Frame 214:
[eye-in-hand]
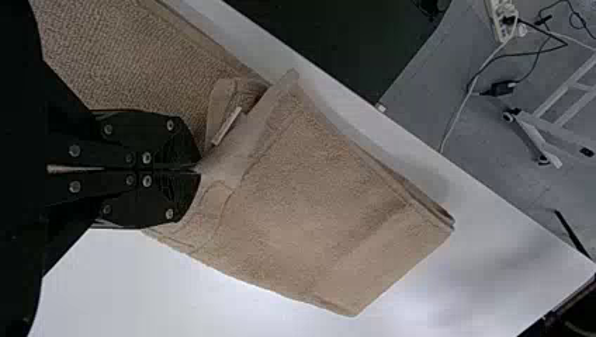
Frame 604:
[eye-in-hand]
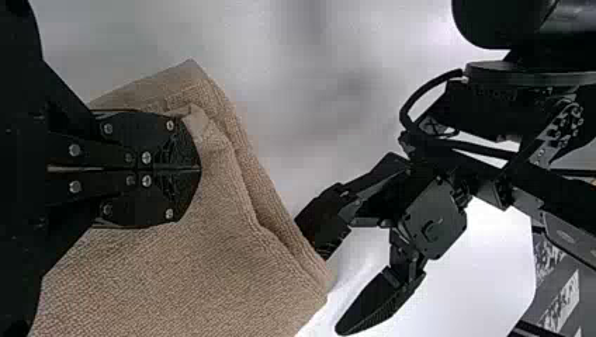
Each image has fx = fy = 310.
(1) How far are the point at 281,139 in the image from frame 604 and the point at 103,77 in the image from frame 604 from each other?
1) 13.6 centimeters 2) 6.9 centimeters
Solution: 1
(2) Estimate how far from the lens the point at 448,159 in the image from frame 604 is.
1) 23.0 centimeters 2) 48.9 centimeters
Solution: 1
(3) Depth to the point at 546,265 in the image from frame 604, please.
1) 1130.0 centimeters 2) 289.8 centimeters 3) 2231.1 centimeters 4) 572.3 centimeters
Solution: 2
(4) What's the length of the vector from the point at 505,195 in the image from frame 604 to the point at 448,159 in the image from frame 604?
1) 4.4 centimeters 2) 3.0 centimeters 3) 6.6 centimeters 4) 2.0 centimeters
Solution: 1
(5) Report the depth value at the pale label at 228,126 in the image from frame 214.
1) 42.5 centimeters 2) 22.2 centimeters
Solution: 2
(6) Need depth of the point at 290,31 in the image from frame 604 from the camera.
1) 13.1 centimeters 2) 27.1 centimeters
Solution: 2
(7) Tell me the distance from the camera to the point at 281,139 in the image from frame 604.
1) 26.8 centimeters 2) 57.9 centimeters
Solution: 1
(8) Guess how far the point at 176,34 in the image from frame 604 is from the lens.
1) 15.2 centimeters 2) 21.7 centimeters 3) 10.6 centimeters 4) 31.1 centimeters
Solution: 2
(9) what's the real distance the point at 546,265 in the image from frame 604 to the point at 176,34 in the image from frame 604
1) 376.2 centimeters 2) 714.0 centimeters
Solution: 1
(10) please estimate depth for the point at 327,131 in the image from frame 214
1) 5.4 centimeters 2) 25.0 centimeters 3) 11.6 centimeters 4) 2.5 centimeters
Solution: 2
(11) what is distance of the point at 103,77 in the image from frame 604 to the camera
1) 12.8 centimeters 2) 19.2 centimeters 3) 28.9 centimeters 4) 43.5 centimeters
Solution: 2
